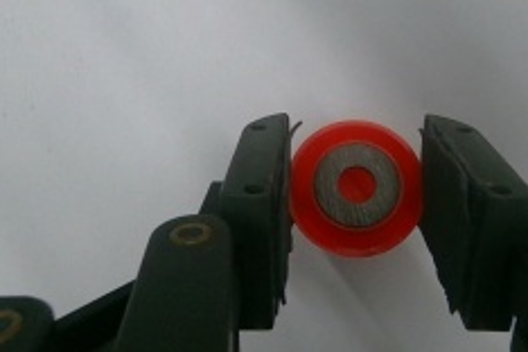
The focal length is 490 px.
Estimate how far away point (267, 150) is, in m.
0.09
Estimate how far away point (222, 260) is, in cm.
6.6
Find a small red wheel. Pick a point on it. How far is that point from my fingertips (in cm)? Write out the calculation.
Where the fingertips would meet: at (355, 181), depth ≈ 11.2 cm
Small red wheel: at (355, 168), depth ≈ 9.3 cm
Ahead = object depth - fingertip depth = 9.3 - 11.2 = -1.9 cm
Right of the fingertips ≈ -0.2 cm
Down from the fingertips ≈ -0.4 cm
Distance = √(ahead² + right² + down²) = √((-1.9)² + (-0.2)² + (-0.4)²) = 2.0 cm
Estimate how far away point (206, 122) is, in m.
0.13
